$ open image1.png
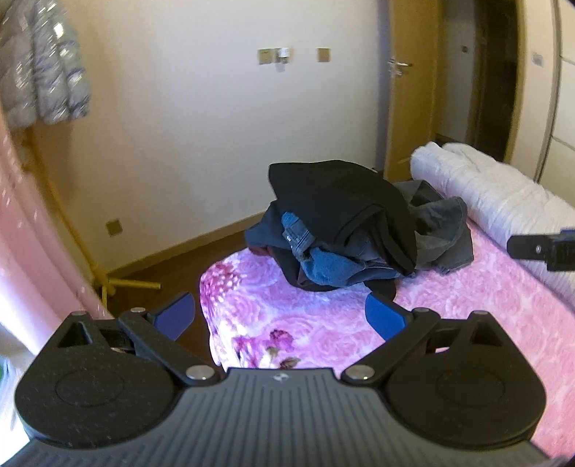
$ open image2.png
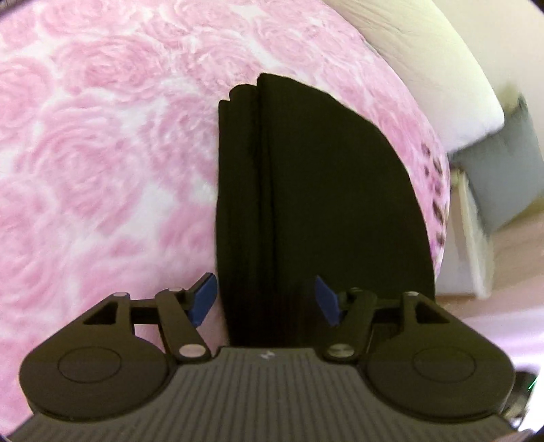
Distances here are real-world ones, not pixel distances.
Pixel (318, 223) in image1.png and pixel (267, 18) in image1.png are 5 ft apart.
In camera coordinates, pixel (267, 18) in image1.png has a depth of 4 ft.
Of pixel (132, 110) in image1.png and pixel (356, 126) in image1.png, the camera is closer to pixel (132, 110) in image1.png.
